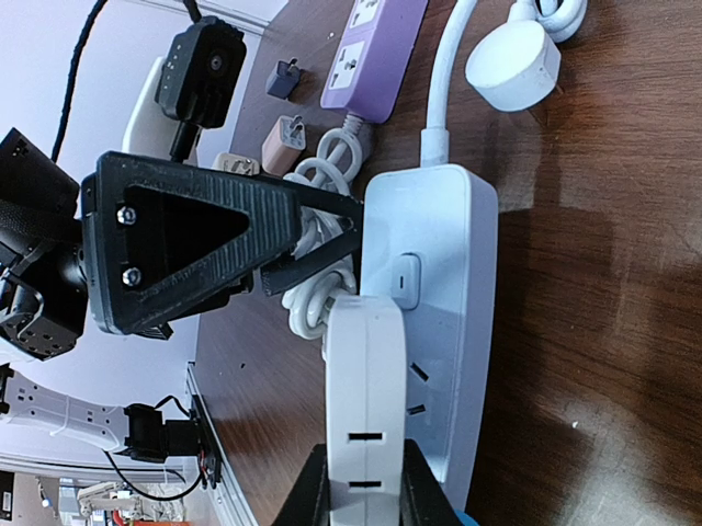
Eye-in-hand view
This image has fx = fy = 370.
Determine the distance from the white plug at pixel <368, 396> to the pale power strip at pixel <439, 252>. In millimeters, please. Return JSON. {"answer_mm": 54}
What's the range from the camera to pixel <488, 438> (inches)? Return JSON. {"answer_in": 5.4}
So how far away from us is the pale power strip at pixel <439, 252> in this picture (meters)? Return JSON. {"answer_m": 0.112}
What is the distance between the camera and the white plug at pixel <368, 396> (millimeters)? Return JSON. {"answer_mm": 75}
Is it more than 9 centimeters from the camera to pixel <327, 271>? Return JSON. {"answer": true}
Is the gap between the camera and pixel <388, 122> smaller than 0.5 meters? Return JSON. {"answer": true}
